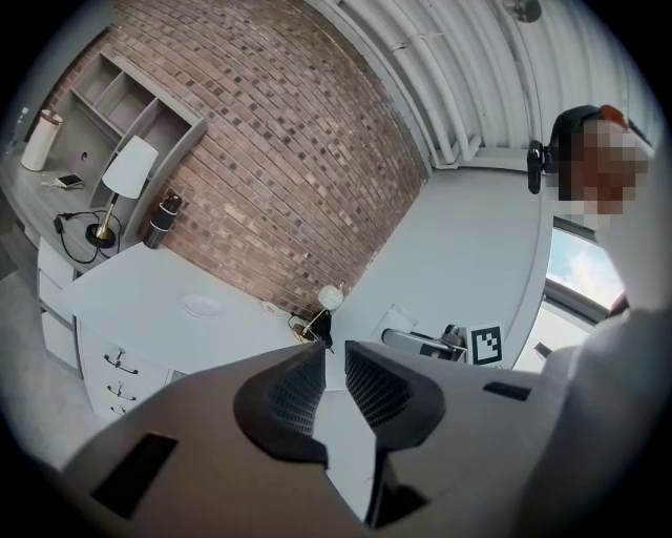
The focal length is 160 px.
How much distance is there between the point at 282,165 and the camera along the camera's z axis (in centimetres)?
74.4

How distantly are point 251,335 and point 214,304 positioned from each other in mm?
200

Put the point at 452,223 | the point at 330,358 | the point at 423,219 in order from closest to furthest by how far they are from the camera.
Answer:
the point at 330,358 < the point at 452,223 < the point at 423,219

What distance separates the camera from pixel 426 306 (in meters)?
0.91

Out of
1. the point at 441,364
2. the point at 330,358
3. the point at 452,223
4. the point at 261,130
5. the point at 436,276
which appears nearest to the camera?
the point at 441,364

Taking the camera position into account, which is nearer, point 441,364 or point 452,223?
point 441,364

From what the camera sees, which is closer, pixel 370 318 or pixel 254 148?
pixel 254 148

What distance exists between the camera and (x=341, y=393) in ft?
2.07

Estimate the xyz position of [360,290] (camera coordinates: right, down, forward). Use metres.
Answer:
(0.214, 0.197, 1.269)

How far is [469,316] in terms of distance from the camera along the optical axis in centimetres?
72.0

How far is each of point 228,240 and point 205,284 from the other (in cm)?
25.2

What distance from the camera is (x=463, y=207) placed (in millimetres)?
1062

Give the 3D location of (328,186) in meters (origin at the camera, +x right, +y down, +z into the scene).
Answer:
(-0.038, -0.492, 0.917)

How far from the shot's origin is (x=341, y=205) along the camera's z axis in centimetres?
101.1

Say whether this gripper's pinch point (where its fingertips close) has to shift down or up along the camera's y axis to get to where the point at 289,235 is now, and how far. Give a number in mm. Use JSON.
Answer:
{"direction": "up", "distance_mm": 232}

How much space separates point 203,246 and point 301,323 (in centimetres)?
76.6

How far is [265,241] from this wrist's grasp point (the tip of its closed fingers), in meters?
0.85

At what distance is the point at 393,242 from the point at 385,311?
60.7cm

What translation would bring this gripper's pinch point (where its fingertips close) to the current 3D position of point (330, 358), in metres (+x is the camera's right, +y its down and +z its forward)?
(-0.033, 0.502, 0.762)

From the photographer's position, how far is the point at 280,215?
83.6 centimetres

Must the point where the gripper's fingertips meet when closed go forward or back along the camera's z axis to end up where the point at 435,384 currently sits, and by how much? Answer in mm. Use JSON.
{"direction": "back", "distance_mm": 60}

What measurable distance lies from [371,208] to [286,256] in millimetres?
718

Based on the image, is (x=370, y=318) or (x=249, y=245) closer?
(x=249, y=245)

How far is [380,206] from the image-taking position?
1.19 m

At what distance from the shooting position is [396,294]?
3.522ft

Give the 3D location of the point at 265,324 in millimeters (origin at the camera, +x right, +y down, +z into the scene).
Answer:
(-350, 294, 741)

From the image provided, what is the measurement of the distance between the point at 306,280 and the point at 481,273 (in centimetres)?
114.5
